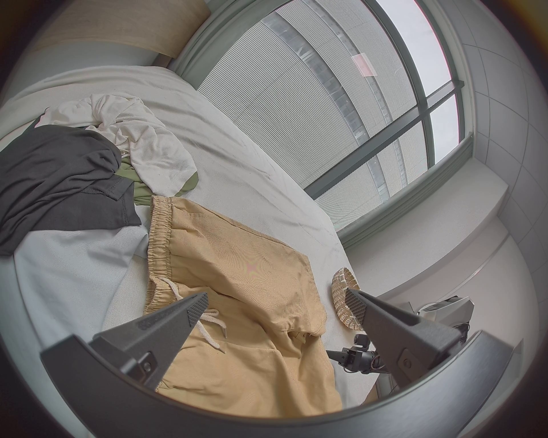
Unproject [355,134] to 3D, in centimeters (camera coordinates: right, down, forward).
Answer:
(75.5, -78.3, 113.6)

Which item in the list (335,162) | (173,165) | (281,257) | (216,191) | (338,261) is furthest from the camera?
(335,162)

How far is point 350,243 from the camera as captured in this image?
1811 mm

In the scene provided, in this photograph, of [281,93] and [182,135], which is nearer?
[182,135]

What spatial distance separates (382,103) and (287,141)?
0.988 meters

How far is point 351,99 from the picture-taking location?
0.923 meters

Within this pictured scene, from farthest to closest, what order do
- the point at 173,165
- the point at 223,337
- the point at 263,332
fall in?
the point at 173,165 → the point at 263,332 → the point at 223,337

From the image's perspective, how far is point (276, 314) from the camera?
204 millimetres

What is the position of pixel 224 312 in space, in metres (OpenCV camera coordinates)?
(-0.072, 0.136, 0.187)

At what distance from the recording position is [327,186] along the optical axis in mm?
1368

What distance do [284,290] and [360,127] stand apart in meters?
1.500

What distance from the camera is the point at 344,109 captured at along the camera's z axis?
3.236 feet

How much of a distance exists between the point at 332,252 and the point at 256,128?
1.059 meters

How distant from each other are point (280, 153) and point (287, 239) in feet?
3.133

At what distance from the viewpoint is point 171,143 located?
0.837 feet

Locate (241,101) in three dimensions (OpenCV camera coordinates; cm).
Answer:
(-23.4, -85.9, 89.1)

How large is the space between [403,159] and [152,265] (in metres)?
2.014

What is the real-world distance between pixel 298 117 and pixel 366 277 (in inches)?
74.98

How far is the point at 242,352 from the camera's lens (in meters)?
0.172

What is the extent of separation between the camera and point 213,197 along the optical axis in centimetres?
33.4

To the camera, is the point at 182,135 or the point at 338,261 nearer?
the point at 182,135

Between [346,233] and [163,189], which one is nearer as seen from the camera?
[163,189]

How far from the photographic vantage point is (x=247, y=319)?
0.672ft
